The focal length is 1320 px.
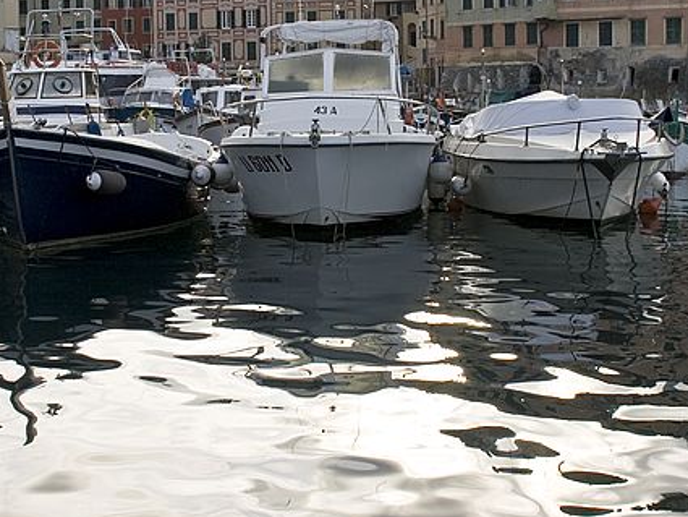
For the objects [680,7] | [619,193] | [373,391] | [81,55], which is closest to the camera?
[373,391]

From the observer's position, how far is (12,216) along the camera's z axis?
1662cm

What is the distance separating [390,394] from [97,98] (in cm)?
1981

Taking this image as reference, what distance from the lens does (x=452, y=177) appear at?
66.1ft

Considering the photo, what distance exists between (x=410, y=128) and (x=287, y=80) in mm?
2047

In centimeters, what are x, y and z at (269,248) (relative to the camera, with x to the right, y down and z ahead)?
(-97, -12, 1717)

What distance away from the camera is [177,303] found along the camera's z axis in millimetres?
12754

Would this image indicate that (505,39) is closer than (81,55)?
No

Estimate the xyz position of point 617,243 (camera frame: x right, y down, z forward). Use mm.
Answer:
(3616, -187, 17708)

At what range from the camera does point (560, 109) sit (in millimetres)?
21562

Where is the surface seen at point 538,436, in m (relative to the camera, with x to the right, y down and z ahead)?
(1.10, 1.01, 7.54)

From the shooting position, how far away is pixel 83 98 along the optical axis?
26.9 meters

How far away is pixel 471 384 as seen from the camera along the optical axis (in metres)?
8.88

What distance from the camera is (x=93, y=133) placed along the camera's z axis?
18.2m

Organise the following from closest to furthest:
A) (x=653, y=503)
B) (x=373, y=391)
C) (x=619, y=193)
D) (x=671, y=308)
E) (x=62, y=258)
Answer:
(x=653, y=503)
(x=373, y=391)
(x=671, y=308)
(x=62, y=258)
(x=619, y=193)

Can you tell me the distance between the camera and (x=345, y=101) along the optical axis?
1922 cm

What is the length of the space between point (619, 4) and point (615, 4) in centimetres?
19

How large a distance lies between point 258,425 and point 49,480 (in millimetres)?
1511

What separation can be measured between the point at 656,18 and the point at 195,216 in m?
56.8

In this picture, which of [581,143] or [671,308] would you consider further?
[581,143]

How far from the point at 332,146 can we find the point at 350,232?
146cm

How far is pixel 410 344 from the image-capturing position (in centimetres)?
1038

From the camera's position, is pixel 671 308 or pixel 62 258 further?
pixel 62 258
